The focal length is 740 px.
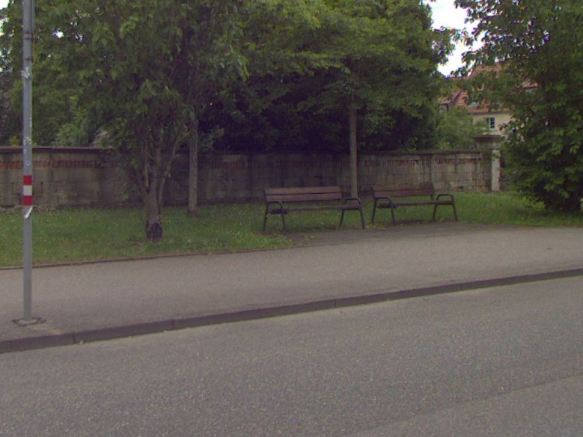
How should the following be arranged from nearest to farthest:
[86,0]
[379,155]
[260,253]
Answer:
1. [86,0]
2. [260,253]
3. [379,155]

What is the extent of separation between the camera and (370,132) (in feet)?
74.8

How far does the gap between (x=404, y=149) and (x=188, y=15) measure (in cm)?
1446

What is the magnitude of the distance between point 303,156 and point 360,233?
8456 mm

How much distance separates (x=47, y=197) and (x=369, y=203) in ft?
24.7

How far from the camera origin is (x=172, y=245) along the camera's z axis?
35.0 feet

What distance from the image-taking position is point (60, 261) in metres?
9.12

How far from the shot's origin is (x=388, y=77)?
712 inches

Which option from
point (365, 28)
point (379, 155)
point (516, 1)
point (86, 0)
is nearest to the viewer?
point (86, 0)

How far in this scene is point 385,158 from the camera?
77.0ft

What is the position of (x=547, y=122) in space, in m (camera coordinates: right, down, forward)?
(5.40, -2.03, 16.85)

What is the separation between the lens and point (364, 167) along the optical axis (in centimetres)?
2277

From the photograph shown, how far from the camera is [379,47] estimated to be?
18145 mm

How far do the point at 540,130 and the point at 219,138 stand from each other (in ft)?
25.0

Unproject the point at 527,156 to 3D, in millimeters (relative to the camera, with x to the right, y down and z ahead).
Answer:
(5292, -1409, 17951)

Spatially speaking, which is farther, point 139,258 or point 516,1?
point 516,1

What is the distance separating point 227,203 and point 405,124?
8.53 meters

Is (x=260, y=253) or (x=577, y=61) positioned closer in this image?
(x=260, y=253)

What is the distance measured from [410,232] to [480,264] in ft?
9.52

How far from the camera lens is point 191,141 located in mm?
15283

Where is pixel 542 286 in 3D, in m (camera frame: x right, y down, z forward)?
(2.84, 0.73, 9.30)

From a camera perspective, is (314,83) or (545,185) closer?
(545,185)

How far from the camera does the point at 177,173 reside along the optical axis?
1755 cm
